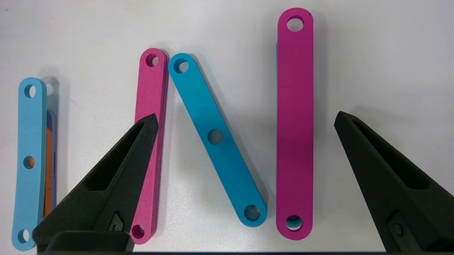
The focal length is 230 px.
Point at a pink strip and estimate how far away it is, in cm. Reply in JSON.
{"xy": [295, 41], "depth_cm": 13.1}
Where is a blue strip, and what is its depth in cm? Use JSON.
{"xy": [237, 181], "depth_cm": 13.8}
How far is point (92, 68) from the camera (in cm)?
16.8
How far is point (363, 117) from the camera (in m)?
0.13
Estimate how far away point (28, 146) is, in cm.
16.0
